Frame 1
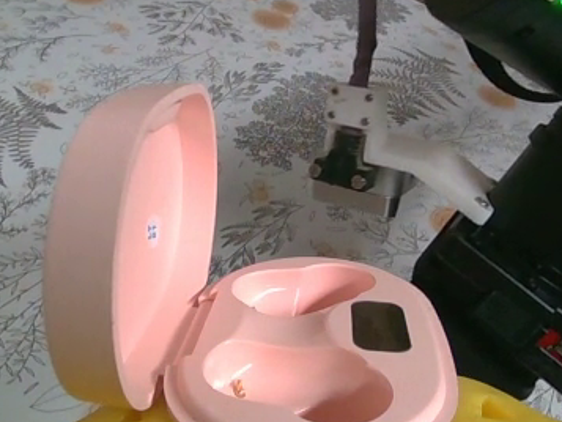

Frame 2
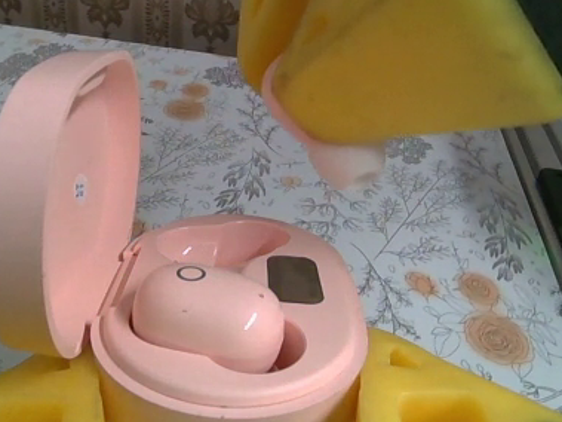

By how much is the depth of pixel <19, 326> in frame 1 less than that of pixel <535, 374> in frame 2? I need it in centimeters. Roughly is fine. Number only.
5
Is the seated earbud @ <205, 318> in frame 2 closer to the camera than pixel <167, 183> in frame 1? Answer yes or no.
yes
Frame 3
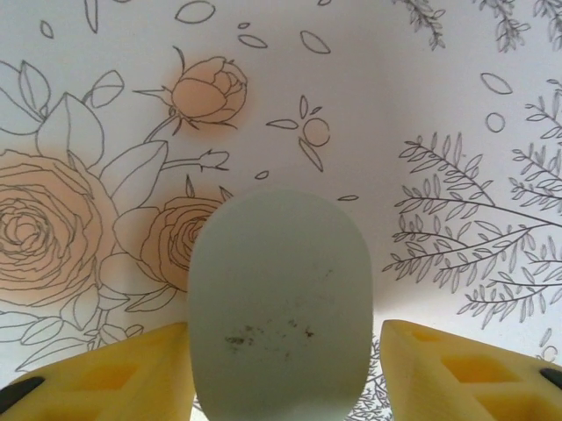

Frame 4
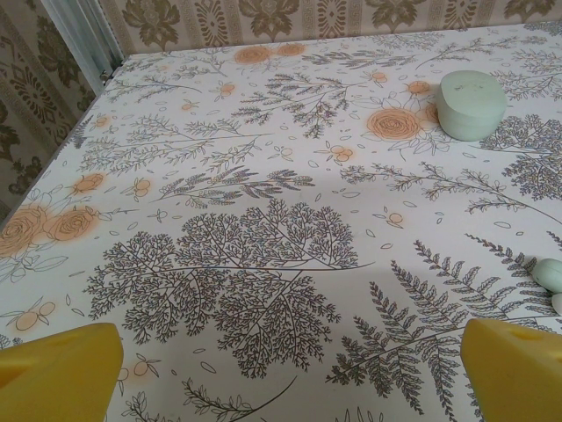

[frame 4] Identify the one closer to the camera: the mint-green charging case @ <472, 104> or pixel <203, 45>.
mint-green charging case @ <472, 104>
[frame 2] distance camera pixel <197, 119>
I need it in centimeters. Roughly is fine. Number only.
54
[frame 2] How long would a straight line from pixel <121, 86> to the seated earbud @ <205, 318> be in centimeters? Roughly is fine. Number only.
5
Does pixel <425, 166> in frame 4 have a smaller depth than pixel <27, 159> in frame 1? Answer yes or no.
yes
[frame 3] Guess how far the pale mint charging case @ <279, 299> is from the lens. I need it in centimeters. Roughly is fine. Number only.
7
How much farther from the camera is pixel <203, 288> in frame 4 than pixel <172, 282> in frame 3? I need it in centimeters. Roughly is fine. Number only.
10
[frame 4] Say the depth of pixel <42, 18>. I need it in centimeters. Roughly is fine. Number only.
36
